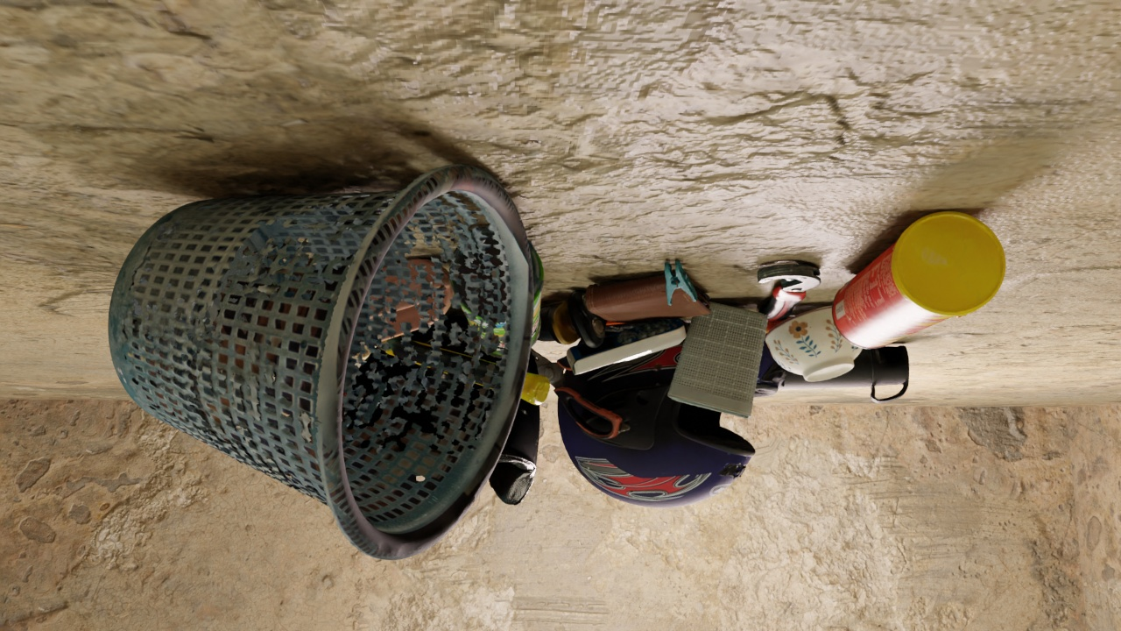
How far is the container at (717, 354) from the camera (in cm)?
88.7
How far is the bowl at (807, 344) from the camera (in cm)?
92.1
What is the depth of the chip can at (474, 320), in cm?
69.2
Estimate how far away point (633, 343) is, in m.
0.832
